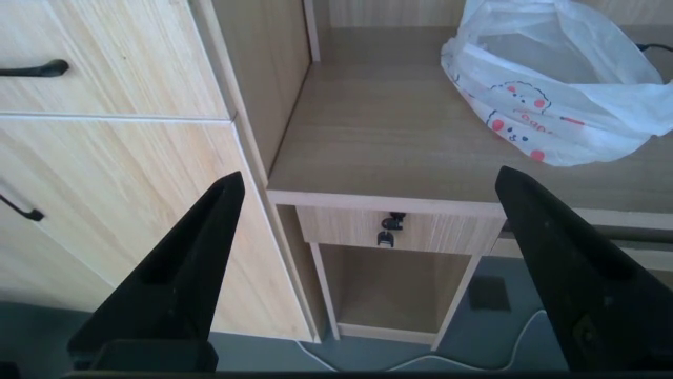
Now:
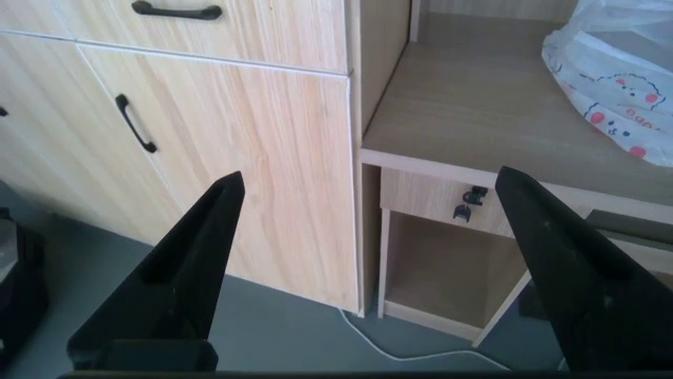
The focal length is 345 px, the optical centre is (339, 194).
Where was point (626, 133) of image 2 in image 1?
[524, 138]
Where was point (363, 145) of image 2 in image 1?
[269, 186]
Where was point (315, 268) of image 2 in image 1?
[257, 308]
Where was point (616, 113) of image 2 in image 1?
[513, 119]
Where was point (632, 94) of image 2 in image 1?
[522, 100]
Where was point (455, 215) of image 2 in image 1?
[379, 241]
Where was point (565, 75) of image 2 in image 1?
[463, 84]
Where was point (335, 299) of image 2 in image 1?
[286, 332]
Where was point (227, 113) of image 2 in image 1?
[112, 170]
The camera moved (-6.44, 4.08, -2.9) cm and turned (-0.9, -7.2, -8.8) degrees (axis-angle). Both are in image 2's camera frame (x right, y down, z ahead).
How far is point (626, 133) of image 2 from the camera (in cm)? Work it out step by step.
Same point in image 1: (524, 138)
Lens distortion: small
With the camera's turn undone = (524, 138) rotated by (0.9, 7.2, 8.8) degrees = (592, 163)
Parallax in x = 592 - 626 = -34 px
Pixels from centre = 592 - 339 = 253 px
Depth = (focal length * move right - pixels from centre * move ahead) / parallax = (345 * (-6.44) - 253 * (-2.9)) / (-34) = (-2221.8 - (-733.7)) / (-34) = -1488.1 / (-34) = 43.8 cm
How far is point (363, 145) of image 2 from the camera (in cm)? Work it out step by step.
Same point in image 1: (269, 186)
Lens distortion: small
With the camera's turn undone = (269, 186) rotated by (0.9, 7.2, 8.8) degrees = (315, 174)
Parallax in x = 315 - 363 = -48 px
Pixels from centre = 315 - 339 = -24 px
Depth = (focal length * move right - pixels from centre * move ahead) / parallax = (345 * (-6.44) - (-24) * (-2.9)) / (-48) = (-2221.8 - 69.6) / (-48) = -2291.4 / (-48) = 47.7 cm
